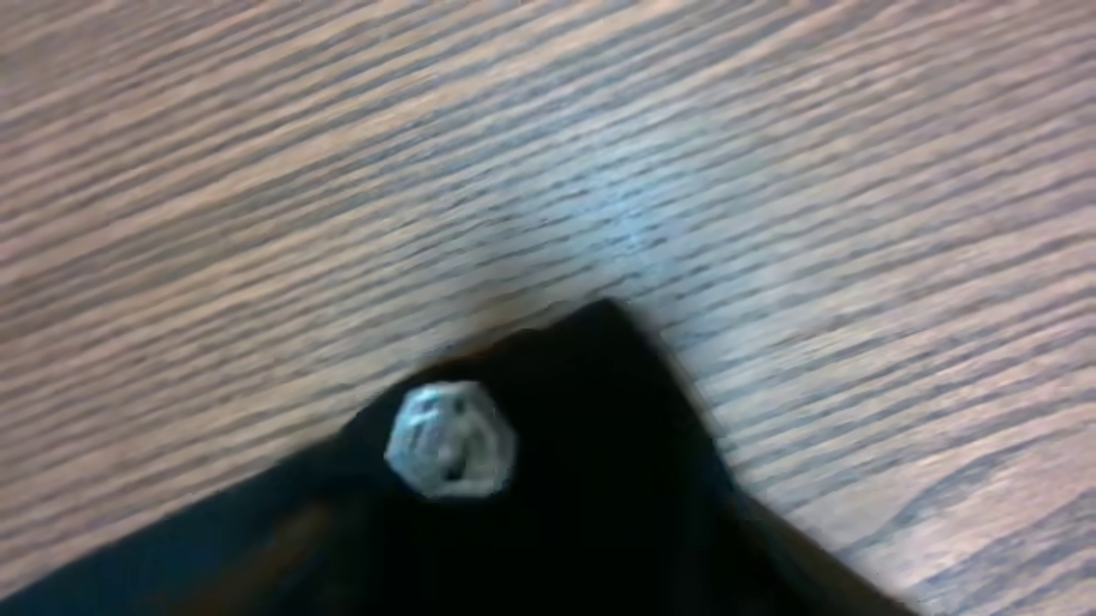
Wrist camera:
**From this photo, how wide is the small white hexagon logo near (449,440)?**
Just about 0.9 inches.

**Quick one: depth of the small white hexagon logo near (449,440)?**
Around 3.9 inches.

